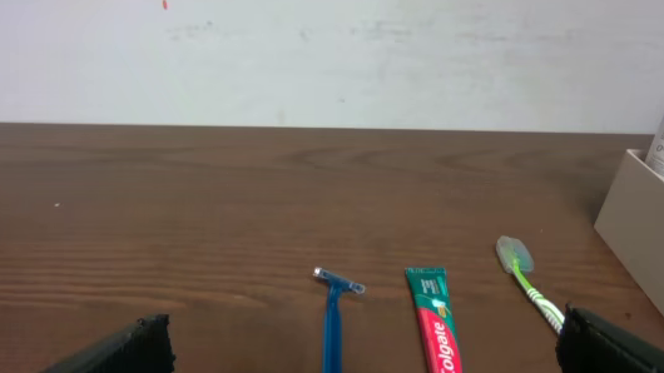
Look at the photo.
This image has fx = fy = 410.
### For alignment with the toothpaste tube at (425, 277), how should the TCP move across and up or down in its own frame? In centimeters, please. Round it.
Move 6 cm right and 14 cm down.

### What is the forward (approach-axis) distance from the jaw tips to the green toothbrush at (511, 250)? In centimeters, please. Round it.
Something like 24 cm.

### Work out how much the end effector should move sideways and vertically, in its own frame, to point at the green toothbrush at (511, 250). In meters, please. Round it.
Go 0.14 m right and 0.14 m down.

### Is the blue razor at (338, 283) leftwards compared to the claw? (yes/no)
yes

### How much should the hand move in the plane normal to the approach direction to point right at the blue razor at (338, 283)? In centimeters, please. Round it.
Move the gripper 1 cm left and 15 cm down.

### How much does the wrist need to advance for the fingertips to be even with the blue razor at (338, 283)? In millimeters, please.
Close to 199 mm.

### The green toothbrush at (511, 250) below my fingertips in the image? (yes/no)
No.

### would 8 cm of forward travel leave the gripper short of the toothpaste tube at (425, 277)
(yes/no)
yes

